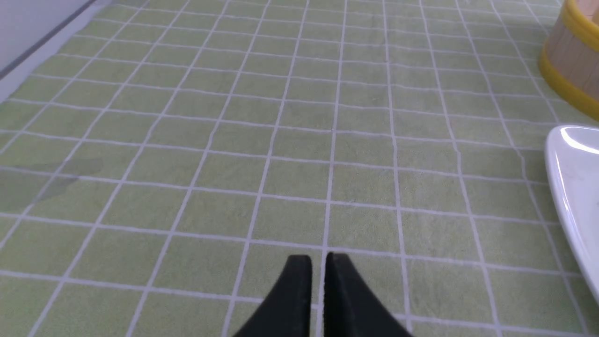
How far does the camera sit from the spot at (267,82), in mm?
401
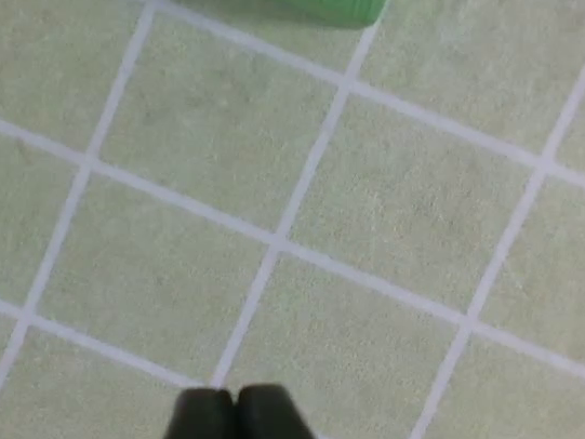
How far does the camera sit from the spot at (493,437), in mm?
244
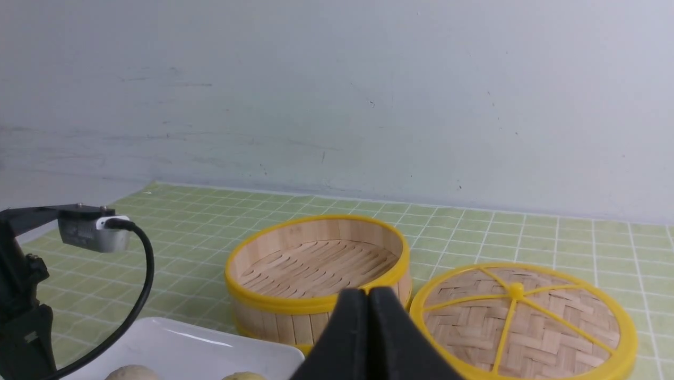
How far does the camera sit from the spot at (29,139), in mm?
1276
